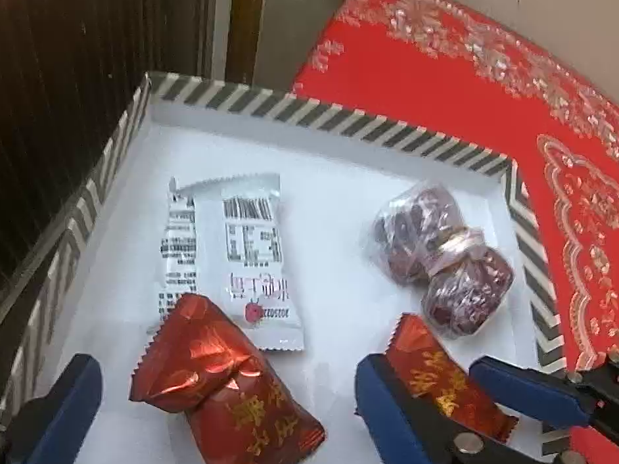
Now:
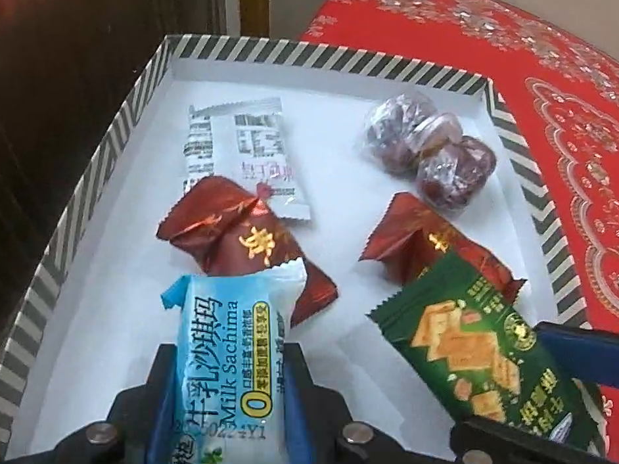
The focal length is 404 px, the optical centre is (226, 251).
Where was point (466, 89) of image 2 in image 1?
[486, 170]
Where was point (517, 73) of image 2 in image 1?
[529, 130]
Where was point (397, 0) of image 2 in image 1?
[407, 24]
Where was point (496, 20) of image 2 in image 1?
[508, 55]
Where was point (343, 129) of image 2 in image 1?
[348, 214]
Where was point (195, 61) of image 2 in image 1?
[180, 106]
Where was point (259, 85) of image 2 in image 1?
[255, 143]
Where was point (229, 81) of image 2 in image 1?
[218, 133]
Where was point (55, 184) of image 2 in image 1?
[14, 205]
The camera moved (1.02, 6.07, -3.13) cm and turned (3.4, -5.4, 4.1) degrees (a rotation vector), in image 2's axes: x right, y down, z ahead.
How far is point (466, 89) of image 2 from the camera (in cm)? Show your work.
In image 1: (486, 170)
Lens distortion: too large to triangulate
Estimated depth ≈ 22.3 cm
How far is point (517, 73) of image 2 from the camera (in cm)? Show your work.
In image 1: (529, 130)
Lens distortion: too large to triangulate
Estimated depth ≈ 30.0 cm
